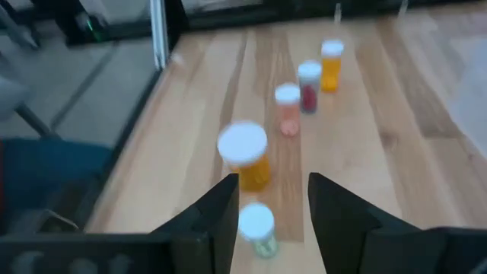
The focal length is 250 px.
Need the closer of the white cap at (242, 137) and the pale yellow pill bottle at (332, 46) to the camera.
The white cap is nearer the lens.
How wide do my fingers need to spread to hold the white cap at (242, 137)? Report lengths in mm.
45 millimetres, roughly.
